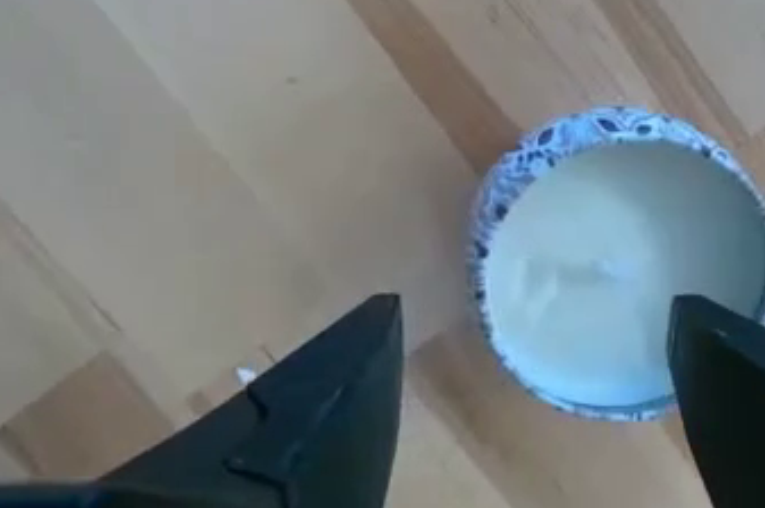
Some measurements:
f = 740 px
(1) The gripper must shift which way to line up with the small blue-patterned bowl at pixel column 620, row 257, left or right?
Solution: right
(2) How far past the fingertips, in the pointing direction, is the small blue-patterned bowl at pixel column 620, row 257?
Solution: 0.039 metres
